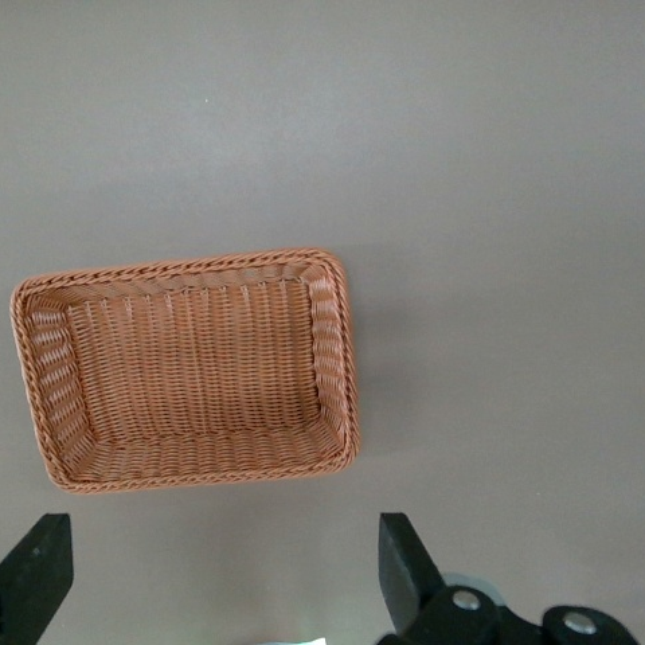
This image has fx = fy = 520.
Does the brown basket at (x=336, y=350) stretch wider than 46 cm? No
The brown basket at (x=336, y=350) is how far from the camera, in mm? 543 mm or so.
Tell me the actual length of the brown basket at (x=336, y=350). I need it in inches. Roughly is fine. I'd put the brown basket at (x=336, y=350) at 14 in.
